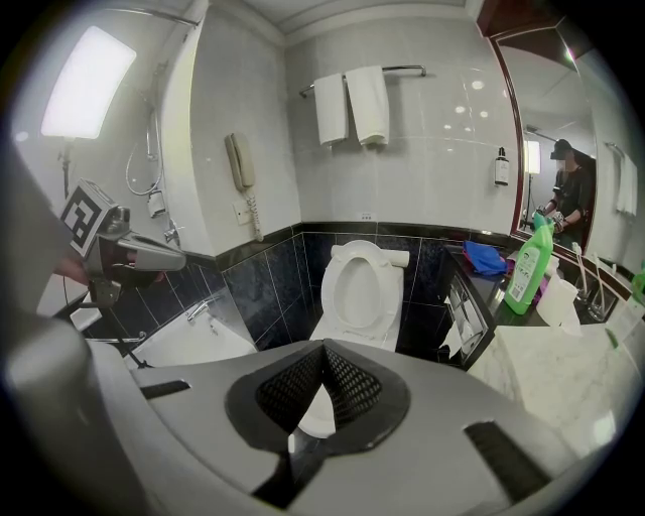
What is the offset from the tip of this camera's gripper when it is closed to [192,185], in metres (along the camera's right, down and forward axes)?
(-0.421, -0.294, 0.272)

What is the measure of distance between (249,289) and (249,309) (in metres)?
0.10

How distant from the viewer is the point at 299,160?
77.4 cm

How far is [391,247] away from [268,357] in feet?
2.63

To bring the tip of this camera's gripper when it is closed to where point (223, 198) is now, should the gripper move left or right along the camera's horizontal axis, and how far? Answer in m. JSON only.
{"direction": "left", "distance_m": 0.357}

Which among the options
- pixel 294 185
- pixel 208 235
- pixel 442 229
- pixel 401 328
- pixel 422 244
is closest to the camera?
pixel 208 235

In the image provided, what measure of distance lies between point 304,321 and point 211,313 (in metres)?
0.68

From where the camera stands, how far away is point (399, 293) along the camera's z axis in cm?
59.6

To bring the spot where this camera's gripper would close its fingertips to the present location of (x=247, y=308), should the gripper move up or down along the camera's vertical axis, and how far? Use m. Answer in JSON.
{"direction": "down", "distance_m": 0.170}

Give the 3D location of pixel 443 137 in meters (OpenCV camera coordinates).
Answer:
(0.526, -0.533, 0.452)

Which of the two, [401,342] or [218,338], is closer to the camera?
[218,338]

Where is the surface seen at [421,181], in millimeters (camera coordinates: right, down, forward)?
(447, -353, 579)

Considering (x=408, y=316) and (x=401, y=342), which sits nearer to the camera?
(x=408, y=316)

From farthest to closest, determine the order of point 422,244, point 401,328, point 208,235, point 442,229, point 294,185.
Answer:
point 401,328 > point 294,185 > point 422,244 > point 442,229 > point 208,235

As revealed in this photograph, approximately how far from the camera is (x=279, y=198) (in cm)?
74.1

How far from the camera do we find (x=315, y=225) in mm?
903

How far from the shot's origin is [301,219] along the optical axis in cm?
93.0

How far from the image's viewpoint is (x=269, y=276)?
0.74 meters

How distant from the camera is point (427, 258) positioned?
0.70 metres

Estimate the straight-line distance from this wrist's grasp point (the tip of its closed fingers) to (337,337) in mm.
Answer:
701

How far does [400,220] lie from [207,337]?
4.228 feet

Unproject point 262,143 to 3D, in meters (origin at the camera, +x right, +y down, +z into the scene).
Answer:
(-0.283, -0.535, 0.576)

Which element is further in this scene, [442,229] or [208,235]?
[442,229]

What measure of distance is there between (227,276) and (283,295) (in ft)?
1.29

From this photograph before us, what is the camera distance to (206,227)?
1.422 feet

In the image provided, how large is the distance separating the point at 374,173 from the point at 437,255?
20.49 inches

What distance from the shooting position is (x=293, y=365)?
2.97 inches
